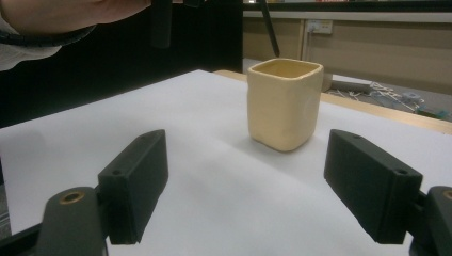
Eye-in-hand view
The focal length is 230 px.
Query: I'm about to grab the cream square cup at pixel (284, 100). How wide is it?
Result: Just about 9.6 cm.
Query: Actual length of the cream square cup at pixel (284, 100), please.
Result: I'd guess 13.6 cm.
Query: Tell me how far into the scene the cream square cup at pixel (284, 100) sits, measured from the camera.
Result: 28.4 cm.
